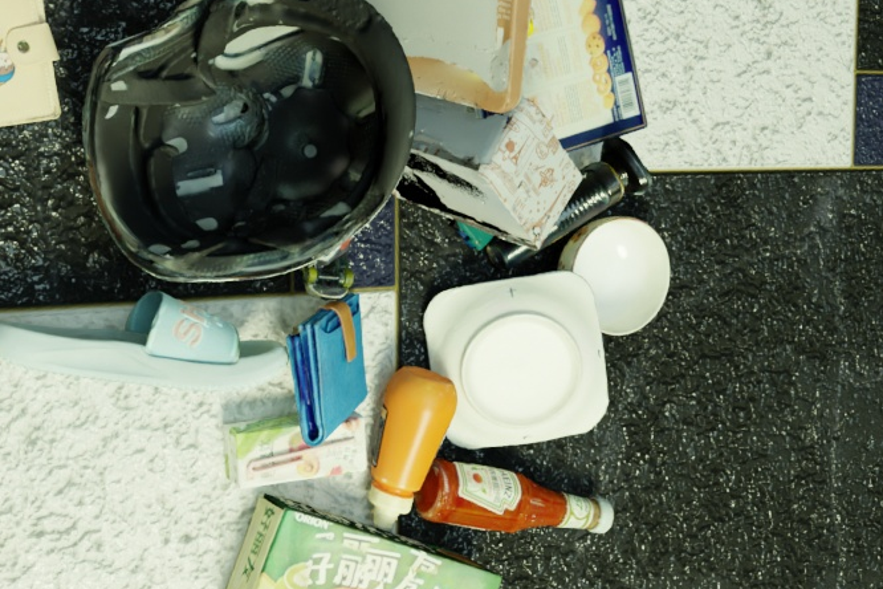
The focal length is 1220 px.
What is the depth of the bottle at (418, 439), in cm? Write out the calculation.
Endpoints: (434, 371), (373, 523)
Real size ≈ 14.9 cm
Size in the image = √((434 − 373)² + (523 − 371)²) = 164 px
Depth = focal length × real size ÷ size in the image = 1220 × 14.9 ÷ 164 = 110.8 cm
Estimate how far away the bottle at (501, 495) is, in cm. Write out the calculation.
Endpoints: (420, 488), (613, 516)
Real size ≈ 18.6 cm
Size in the image = √((613 − 420)² + (516 − 488)²) = 195 px
Depth = focal length × real size ÷ size in the image = 1220 × 18.6 ÷ 195 = 116.4 cm
